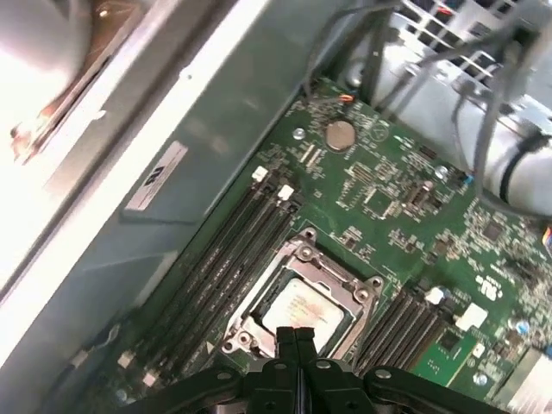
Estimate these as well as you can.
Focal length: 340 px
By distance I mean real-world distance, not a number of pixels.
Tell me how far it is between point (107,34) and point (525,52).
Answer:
10.9 in
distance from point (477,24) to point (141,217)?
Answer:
8.6 in
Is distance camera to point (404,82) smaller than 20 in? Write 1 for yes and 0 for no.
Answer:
1
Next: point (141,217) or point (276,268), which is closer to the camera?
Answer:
Point (141,217)
